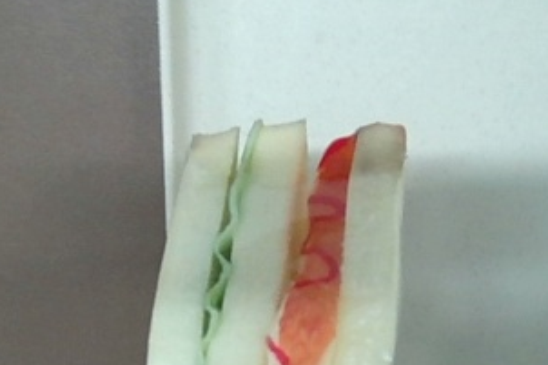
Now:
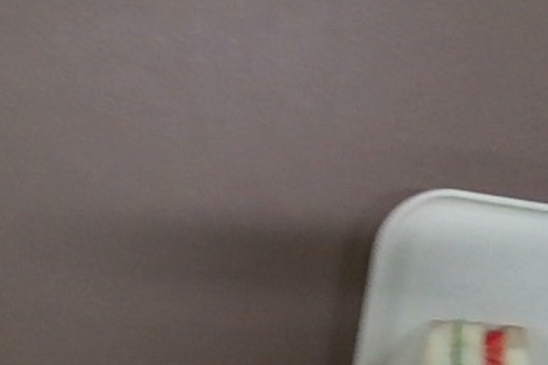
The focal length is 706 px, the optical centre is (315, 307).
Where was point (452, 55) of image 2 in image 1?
out of view
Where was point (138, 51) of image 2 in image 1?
out of view
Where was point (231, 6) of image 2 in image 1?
out of view
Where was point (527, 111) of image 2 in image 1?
out of view
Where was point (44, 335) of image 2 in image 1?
out of view
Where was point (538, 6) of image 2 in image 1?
out of view
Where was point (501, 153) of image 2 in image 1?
out of view
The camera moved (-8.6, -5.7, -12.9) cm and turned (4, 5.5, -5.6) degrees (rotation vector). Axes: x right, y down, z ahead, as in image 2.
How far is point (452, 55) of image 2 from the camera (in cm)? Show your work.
Same point in image 1: out of view, so can't triangulate
Estimated depth ≈ 32.9 cm
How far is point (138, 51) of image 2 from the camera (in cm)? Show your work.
Same point in image 1: out of view, so can't triangulate
Estimated depth ≈ 32.3 cm
